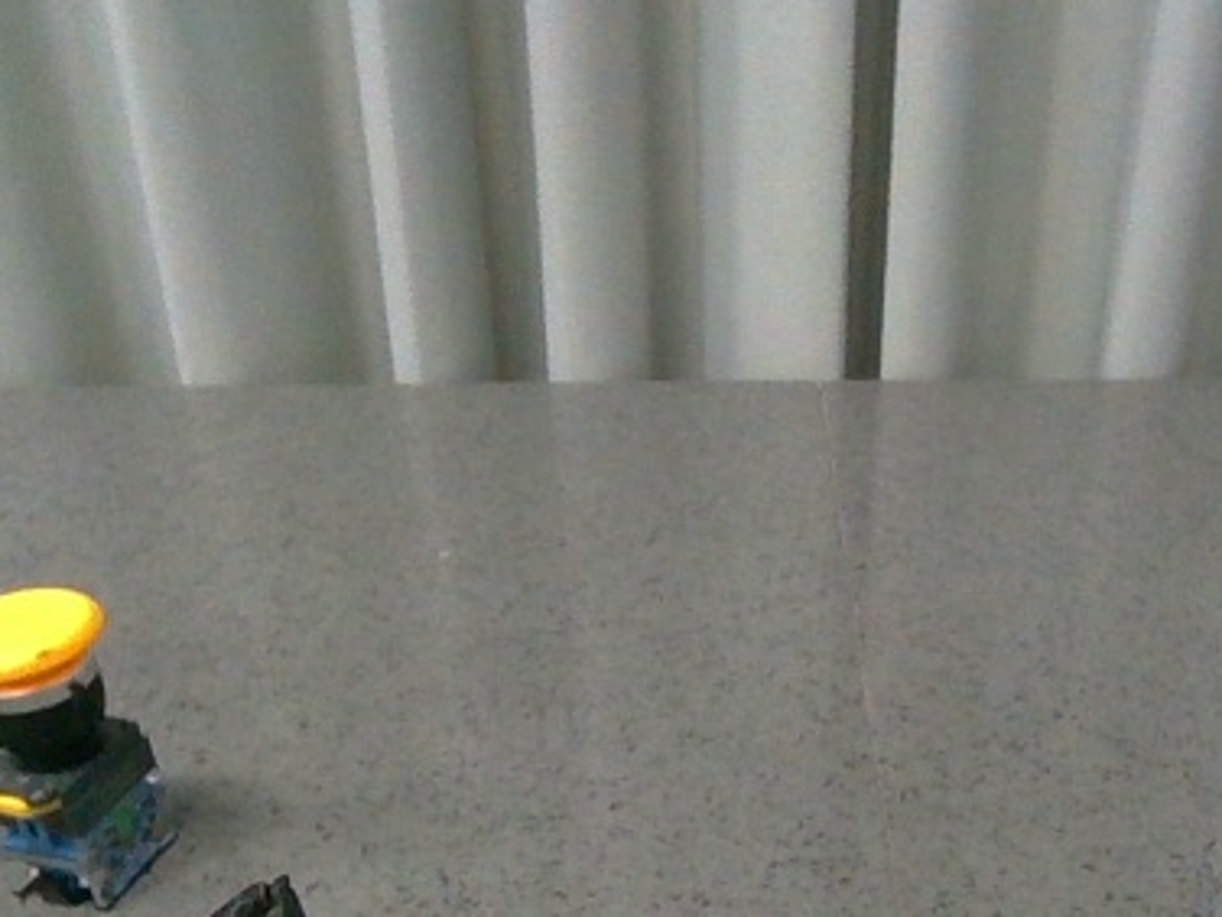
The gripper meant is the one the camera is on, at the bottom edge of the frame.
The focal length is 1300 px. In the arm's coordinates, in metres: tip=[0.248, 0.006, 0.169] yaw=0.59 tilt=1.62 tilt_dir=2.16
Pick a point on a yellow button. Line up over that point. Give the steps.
Yellow button: pixel (40, 746)
Spot straight below the gripper: below the picture
Offset right in the picture ≈ -0.169 m
Offset up in the picture ≈ 0.186 m
Picture right, in the arm's axes = (cos(yaw), sin(yaw)) = (cos(0.59), sin(0.59)) = (0.831, 0.556)
Picture up, in the arm's axes = (-sin(yaw), cos(yaw)) = (-0.556, 0.831)
Move = offset right * picture right + offset up * picture up = -0.169 * (0.831, 0.556) + 0.186 * (-0.556, 0.831) = (-0.244, 0.061) m
Target = tip + move = (0.248, 0.006) + (-0.244, 0.061) = (0.004, 0.067) m
Length of the move = sqrt((-0.244)^2 + 0.061^2) = 0.252 m
Already lined up (within 0.02 m)? 0.252 >= 0.02, so no
